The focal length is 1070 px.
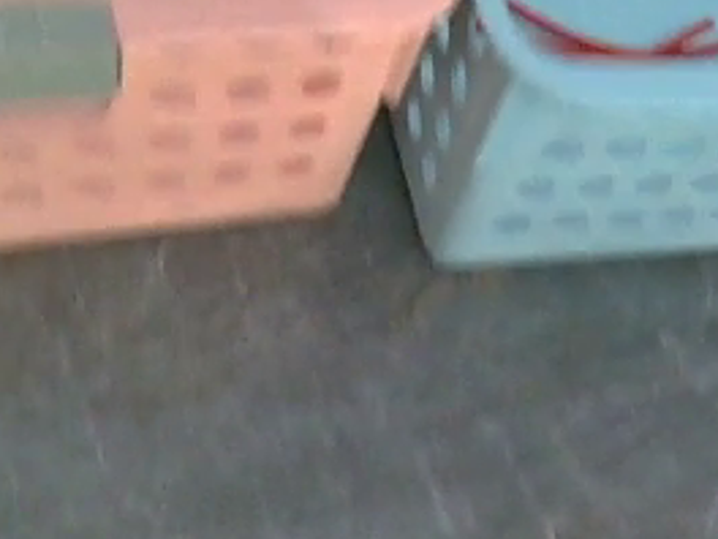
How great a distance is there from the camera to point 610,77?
195mm

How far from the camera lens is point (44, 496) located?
0.222 metres

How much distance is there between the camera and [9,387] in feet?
0.764

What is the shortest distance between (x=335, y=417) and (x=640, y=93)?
3.90 inches

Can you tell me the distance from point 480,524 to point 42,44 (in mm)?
134

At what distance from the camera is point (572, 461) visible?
24.9cm

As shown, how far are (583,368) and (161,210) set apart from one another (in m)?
0.107

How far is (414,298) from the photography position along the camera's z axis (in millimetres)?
263

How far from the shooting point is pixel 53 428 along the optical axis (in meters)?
0.230

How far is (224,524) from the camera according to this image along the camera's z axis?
0.742 ft

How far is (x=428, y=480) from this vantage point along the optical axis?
9.44 inches

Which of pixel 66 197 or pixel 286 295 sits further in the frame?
pixel 286 295

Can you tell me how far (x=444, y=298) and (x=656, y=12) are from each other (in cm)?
12.5

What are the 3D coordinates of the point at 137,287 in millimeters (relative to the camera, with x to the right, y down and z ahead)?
(-50, 5, 251)

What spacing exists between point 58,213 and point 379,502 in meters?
0.093

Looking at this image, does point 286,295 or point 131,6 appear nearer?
point 131,6

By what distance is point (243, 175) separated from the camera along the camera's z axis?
24.3cm

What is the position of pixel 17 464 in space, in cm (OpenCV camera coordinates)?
(-7.0, 4.1, 22.5)

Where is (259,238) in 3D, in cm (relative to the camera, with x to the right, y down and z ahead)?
(-2.3, -0.7, 26.4)

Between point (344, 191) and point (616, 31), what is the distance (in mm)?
104

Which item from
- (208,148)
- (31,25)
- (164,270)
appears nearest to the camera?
(31,25)

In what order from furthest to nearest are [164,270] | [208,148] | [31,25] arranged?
[164,270], [208,148], [31,25]

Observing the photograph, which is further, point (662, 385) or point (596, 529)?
point (662, 385)
